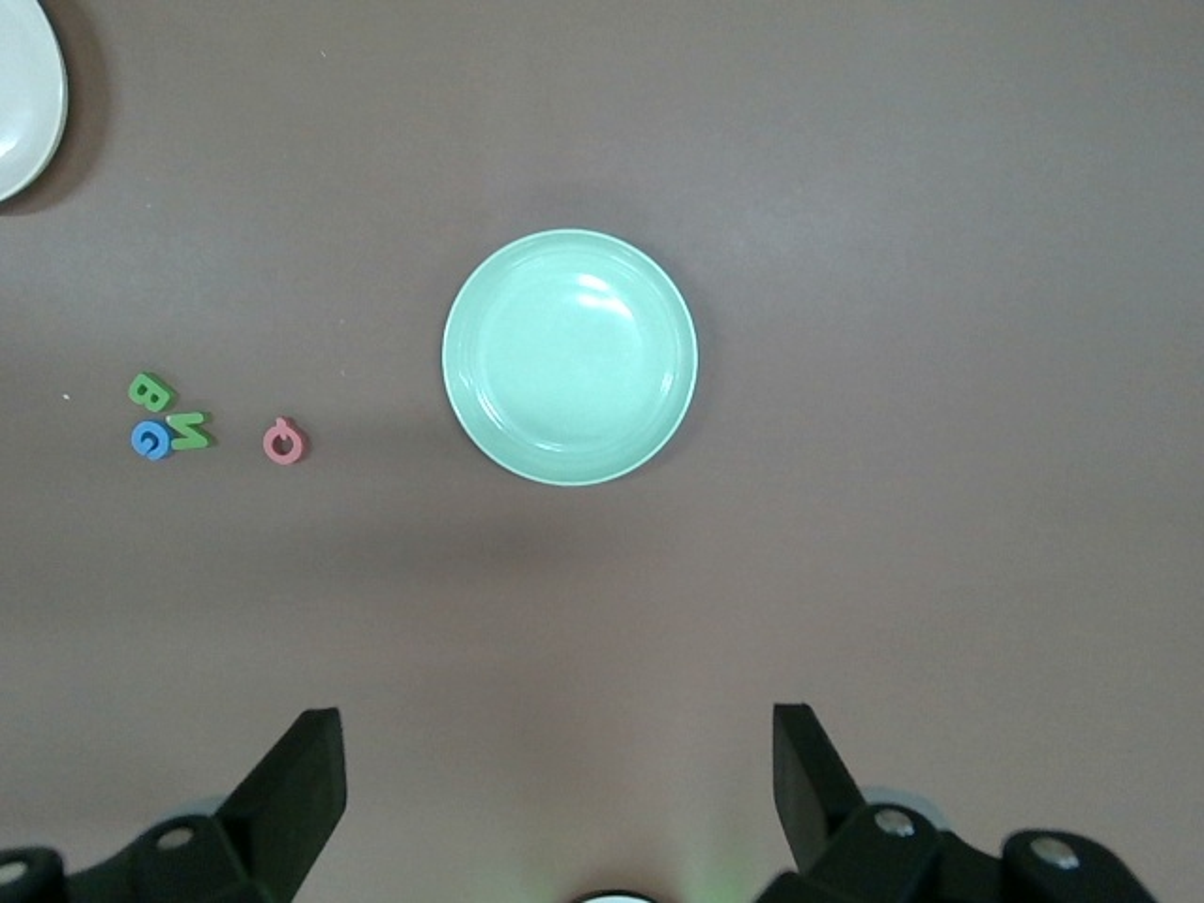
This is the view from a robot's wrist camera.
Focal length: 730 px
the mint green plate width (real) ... 197 millimeters
